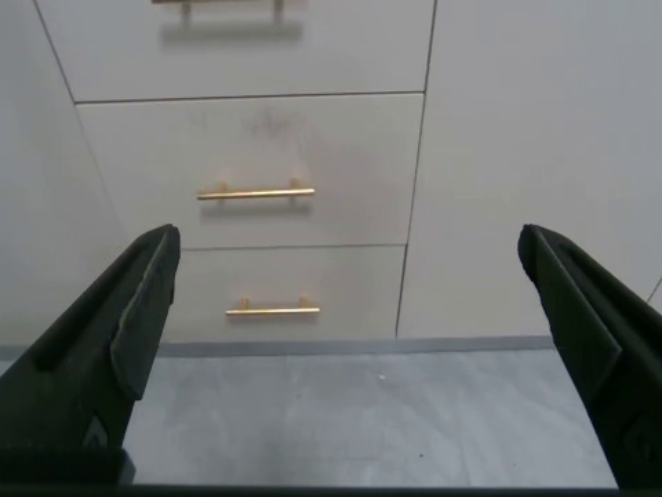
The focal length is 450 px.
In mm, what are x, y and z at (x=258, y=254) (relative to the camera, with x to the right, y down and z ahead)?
(-110, 9, 684)

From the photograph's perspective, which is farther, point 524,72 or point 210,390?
point 210,390

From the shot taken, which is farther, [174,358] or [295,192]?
[174,358]

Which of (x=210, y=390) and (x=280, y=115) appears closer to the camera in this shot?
(x=280, y=115)

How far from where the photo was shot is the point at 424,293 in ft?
2.469

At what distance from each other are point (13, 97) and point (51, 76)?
61 mm

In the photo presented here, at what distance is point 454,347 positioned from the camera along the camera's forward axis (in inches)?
33.87

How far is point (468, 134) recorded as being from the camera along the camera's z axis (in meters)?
0.557

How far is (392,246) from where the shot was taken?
2.220ft

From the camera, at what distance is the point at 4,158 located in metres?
0.570

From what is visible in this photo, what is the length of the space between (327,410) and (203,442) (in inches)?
8.12

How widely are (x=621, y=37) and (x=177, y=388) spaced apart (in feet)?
2.640

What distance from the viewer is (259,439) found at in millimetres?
724

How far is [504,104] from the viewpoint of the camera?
20.85 inches

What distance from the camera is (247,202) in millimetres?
616

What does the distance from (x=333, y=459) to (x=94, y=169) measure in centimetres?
54.5

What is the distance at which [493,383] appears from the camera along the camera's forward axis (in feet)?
2.625

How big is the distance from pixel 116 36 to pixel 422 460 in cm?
70.2

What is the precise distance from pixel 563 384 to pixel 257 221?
0.602 meters

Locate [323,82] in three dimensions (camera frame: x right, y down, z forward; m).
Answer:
(-0.009, -0.187, 0.507)

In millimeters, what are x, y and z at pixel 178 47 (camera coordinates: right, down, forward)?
(-163, -215, 479)
